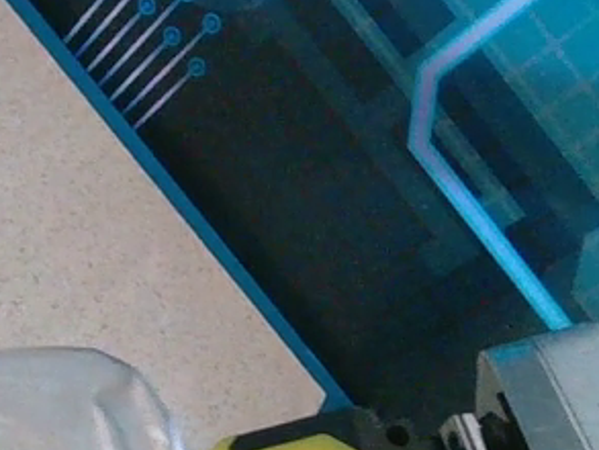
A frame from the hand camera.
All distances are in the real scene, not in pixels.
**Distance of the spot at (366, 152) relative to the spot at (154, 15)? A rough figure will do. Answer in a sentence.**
Taking depth into account, the spot at (154, 15) and the spot at (366, 152) are 235mm apart.

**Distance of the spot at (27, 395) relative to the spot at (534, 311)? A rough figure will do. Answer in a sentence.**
Taking depth into account, the spot at (534, 311) and the spot at (27, 395) are 662mm apart.

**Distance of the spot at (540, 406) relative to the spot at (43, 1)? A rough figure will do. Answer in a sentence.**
Taking depth into account, the spot at (43, 1) and the spot at (540, 406) are 741mm apart.

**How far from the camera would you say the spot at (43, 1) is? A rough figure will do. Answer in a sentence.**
The spot at (43, 1) sits 777mm from the camera.

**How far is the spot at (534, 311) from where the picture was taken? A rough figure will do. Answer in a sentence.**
Seen from the camera, the spot at (534, 311) lies at a depth of 719mm.

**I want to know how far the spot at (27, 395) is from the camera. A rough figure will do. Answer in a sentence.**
The range from the camera to the spot at (27, 395) is 104mm.

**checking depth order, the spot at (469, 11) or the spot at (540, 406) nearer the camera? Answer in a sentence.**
Weighing the spot at (469, 11) against the spot at (540, 406) for camera distance, the nearer is the spot at (540, 406).

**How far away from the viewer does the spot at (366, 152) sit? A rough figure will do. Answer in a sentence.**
Relative to the camera, the spot at (366, 152) sits at a depth of 718mm.

